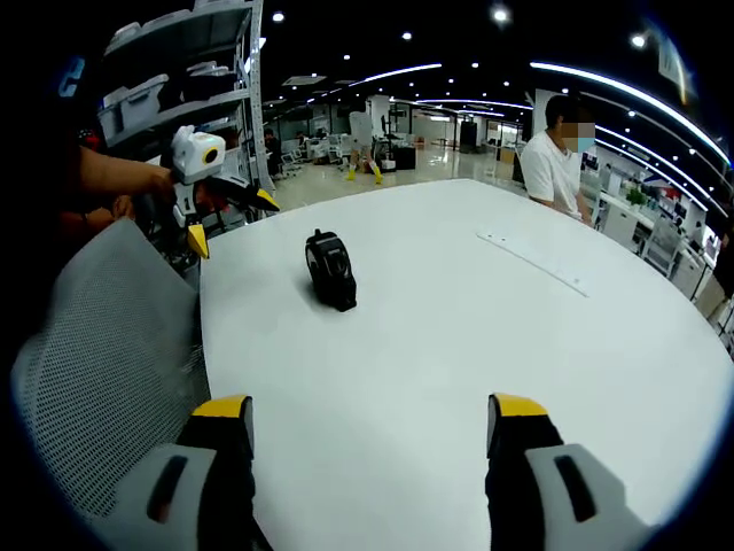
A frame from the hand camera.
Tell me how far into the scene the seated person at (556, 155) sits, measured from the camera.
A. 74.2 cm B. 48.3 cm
A
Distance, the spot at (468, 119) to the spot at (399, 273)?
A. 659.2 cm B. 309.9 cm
A
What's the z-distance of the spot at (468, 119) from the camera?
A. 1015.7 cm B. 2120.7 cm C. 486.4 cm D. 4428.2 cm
C
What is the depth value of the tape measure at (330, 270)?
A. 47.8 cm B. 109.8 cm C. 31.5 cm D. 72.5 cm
C
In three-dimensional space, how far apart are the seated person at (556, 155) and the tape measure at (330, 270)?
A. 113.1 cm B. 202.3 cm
A
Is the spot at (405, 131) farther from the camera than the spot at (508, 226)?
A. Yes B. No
A
